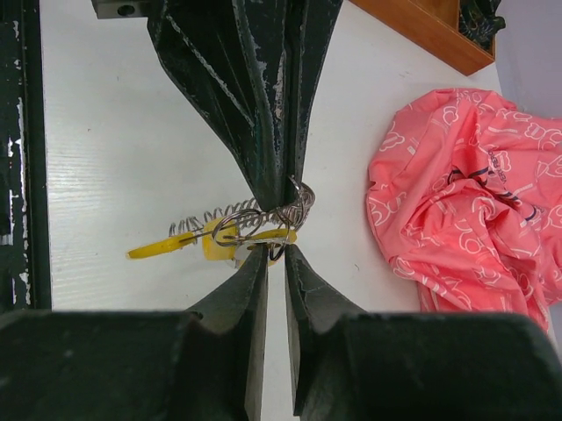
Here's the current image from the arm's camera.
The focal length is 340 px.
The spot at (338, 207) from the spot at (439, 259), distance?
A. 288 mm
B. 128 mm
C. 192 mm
B
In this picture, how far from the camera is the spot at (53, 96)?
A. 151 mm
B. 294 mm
B
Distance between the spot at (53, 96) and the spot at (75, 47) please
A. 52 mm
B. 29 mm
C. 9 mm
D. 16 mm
A
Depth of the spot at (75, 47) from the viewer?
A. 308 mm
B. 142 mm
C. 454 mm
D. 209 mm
A
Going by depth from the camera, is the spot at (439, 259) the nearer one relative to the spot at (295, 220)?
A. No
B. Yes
A
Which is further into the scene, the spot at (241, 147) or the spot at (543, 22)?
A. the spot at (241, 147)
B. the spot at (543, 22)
B
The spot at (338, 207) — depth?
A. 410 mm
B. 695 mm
A
